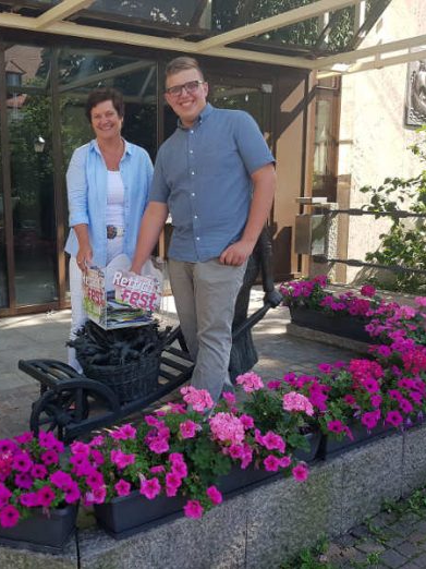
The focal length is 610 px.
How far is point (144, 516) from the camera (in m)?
2.105
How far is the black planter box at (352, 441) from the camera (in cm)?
271.9
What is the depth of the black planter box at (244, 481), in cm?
233.6
